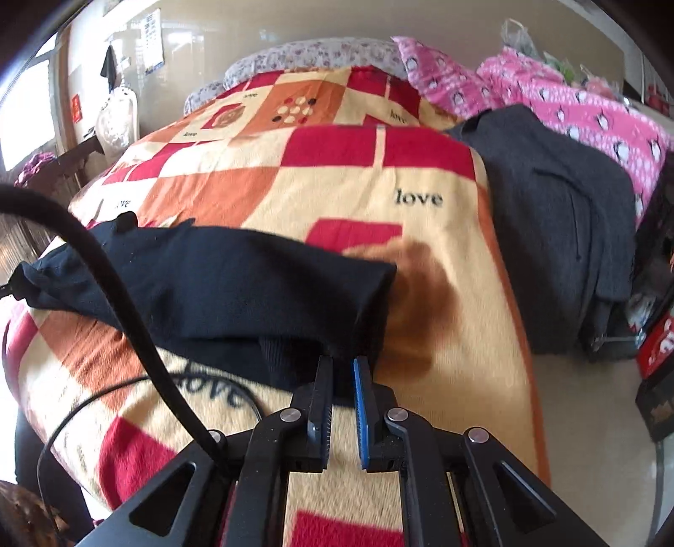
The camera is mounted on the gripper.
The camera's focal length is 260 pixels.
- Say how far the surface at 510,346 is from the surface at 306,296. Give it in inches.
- 5.6 inches.
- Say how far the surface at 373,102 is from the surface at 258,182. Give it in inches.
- 24.2 inches.
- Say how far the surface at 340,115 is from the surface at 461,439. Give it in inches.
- 32.1 inches.
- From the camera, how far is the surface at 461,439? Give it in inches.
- 2.6 inches.
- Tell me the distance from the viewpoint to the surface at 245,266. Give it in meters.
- 0.162 meters.
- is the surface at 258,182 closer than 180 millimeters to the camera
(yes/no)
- No.
